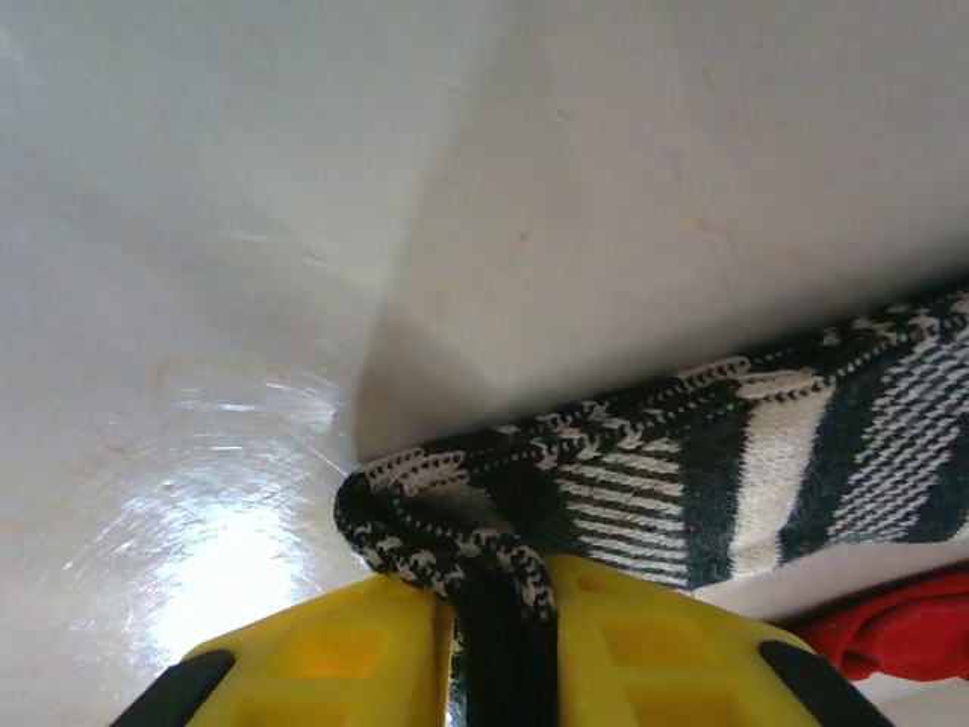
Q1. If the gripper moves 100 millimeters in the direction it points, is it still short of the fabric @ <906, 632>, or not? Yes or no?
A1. No

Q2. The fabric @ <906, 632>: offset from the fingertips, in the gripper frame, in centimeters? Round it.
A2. 14 centimeters to the right, 10 centimeters down and 8 centimeters forward

